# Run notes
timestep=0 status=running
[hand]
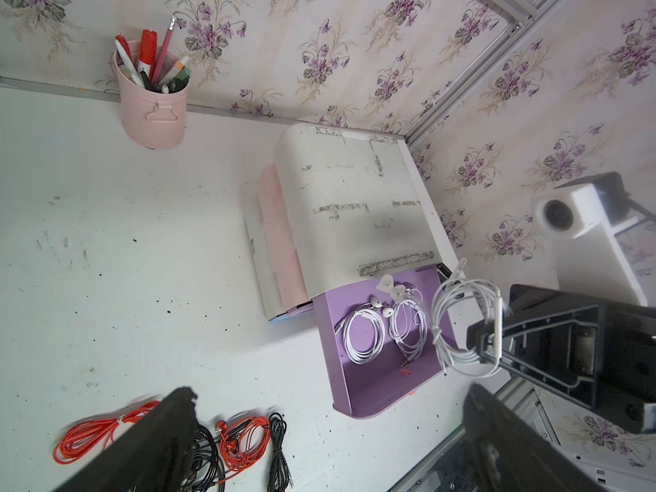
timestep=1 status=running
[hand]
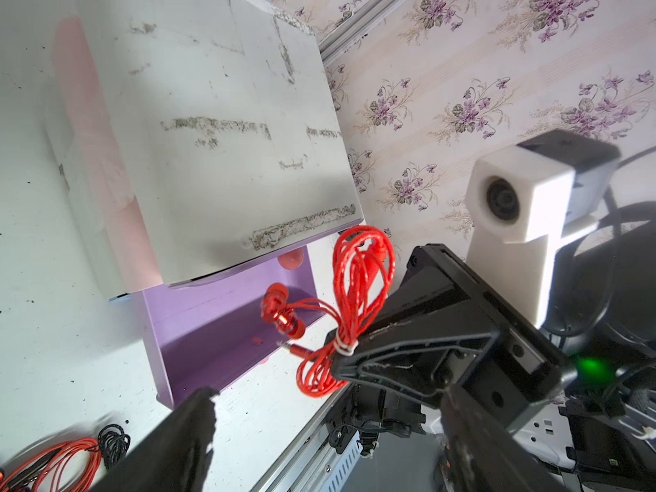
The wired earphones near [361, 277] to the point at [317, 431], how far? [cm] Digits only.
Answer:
46.1
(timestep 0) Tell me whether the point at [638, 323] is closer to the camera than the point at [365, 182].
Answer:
yes
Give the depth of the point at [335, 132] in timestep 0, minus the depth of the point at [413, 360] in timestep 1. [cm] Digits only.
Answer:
19.2
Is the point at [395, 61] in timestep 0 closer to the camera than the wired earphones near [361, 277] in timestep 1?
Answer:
no
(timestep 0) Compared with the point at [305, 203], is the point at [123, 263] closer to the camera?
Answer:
no
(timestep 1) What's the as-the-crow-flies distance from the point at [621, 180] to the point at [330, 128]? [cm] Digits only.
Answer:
60.6
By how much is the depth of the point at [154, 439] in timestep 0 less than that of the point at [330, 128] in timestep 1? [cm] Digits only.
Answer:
20.0
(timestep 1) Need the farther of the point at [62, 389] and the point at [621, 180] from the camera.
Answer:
point at [621, 180]
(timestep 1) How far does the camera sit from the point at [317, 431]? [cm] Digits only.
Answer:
48.1
